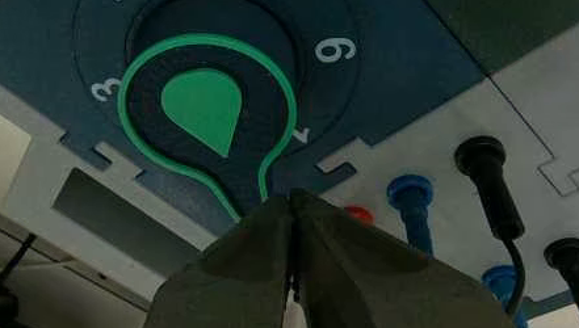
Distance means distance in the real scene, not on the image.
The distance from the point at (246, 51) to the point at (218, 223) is 82 mm.
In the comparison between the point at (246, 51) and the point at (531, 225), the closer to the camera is the point at (246, 51).
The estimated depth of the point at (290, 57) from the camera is 134 mm.
